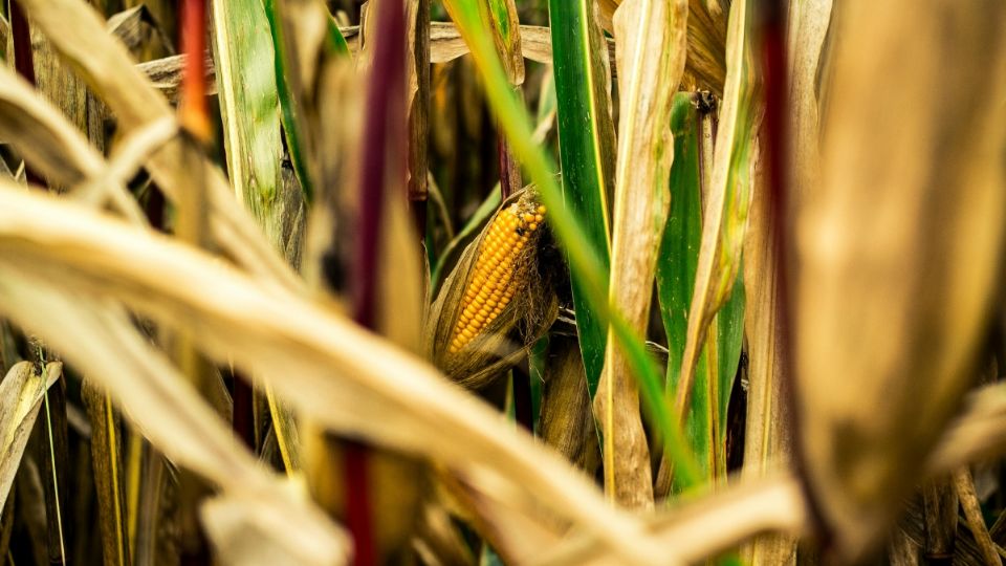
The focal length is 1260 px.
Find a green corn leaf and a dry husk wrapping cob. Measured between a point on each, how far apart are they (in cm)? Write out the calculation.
Green corn leaf: pixel (682, 290), depth: about 101.5 cm
Dry husk wrapping cob: pixel (495, 297), depth: about 110.8 cm
Gap across the image: about 15.2 cm
Depth gap = 110.8 - 101.5 = 9.3 cm
Straight-line distance = sqrt(gap across the image^2 + depth gap^2) = sqrt(15.2^2 + 9.3^2) = 17.8 cm
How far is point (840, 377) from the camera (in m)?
0.594
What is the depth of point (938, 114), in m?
0.583
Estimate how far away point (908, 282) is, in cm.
58.8
